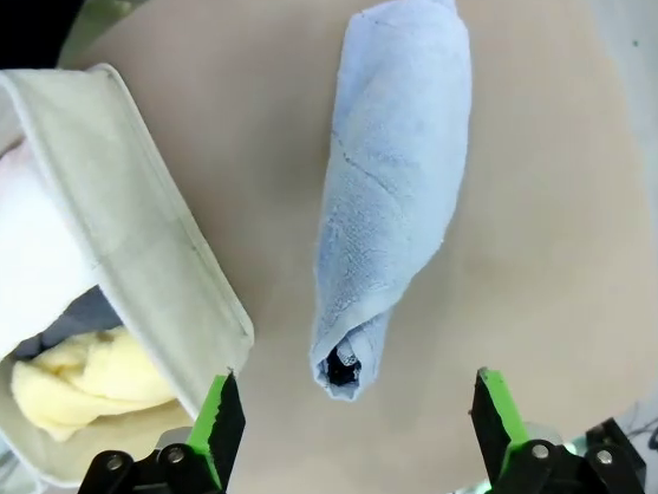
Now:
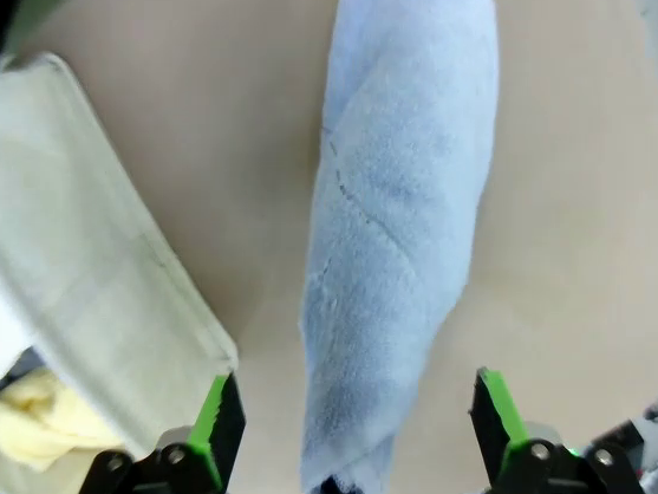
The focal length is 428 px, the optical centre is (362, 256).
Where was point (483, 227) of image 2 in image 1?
[467, 219]
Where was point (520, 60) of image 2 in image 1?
[493, 79]
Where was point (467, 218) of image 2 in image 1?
[440, 181]
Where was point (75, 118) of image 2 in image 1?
[128, 118]
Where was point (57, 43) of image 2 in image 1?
[112, 56]
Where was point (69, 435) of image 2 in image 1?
[97, 397]
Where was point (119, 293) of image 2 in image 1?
[162, 256]
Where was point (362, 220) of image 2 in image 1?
[361, 176]
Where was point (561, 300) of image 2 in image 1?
[541, 289]
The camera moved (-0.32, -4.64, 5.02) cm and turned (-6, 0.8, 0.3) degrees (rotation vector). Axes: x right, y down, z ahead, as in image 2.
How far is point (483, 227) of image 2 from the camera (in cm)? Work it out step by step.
In image 1: (467, 219)
Lens distortion: small
Without the rotation = (467, 219) rotated by (6, -0.8, -0.3) degrees = (462, 173)
Shift in y = 173 − 227 = -54 px
Pixels from centre = 173 − 256 = -83 px
Depth = (focal length × move down − pixels from centre × move ahead) ÷ shift = (428 × (-4.64) − (-83) × 5.02) ÷ (-54) = (-1985.92 − (-416.66)) ÷ (-54) = -1569.26 ÷ (-54) = 29.1 cm
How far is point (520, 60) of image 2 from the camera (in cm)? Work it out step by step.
In image 1: (493, 79)
Lens distortion: too large to triangulate
Depth ≈ 24.2 cm
